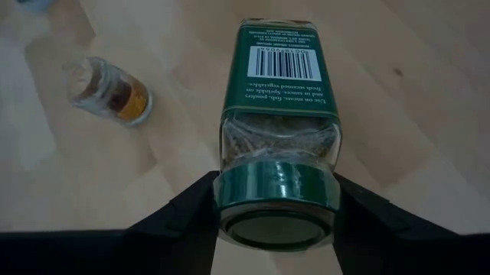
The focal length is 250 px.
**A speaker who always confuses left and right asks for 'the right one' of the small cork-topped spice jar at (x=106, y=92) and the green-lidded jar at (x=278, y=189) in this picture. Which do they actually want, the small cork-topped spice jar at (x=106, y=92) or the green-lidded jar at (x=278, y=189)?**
the small cork-topped spice jar

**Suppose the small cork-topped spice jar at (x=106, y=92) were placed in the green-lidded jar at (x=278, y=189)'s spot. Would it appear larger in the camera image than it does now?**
yes

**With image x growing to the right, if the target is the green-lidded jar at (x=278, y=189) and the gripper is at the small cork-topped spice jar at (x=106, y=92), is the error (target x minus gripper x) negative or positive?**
positive

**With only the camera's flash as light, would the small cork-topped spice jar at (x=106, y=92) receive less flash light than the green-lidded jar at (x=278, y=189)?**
yes

